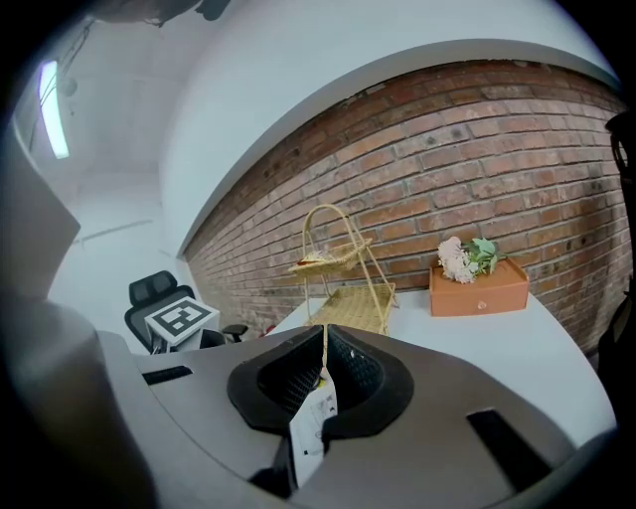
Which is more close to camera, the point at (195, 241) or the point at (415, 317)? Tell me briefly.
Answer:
That's the point at (415, 317).
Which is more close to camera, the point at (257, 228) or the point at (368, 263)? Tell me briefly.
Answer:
That's the point at (368, 263).
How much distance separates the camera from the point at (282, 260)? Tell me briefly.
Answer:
I'd say 73.2 centimeters.
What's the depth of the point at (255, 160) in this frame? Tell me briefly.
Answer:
It's about 58.4 centimeters away.
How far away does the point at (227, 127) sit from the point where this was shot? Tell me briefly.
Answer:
50.4 centimeters, roughly.
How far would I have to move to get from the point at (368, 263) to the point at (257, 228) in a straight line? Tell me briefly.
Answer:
approx 59.4 centimeters
